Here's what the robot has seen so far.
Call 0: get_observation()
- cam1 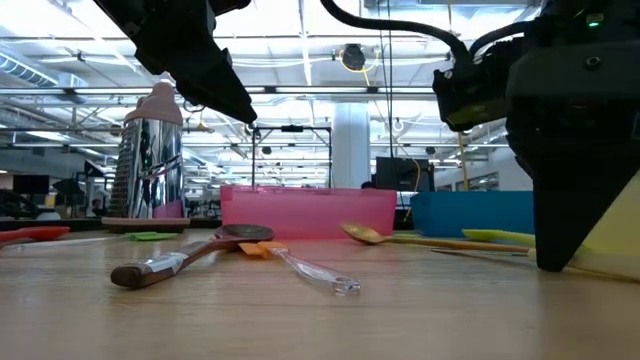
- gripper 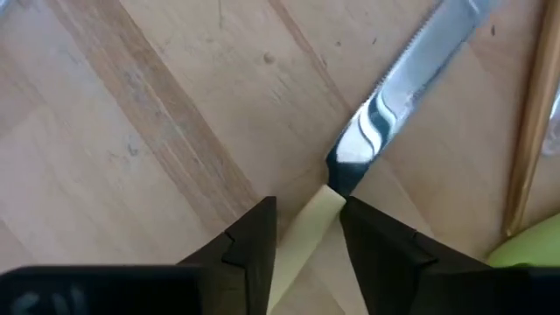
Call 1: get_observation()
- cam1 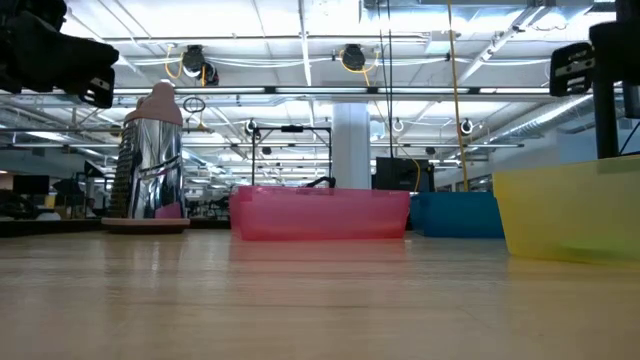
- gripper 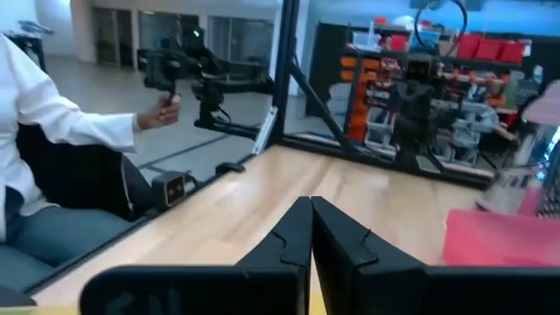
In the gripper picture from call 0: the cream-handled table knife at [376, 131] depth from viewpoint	9 centimetres
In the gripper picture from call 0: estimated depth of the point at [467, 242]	10 centimetres
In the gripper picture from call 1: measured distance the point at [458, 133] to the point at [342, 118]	96 centimetres
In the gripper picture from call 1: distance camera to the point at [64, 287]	28 centimetres
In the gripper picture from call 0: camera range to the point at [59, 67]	9 centimetres
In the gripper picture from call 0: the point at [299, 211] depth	10 centimetres
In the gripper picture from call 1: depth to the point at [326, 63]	385 centimetres
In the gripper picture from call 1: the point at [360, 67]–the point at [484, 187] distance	194 centimetres
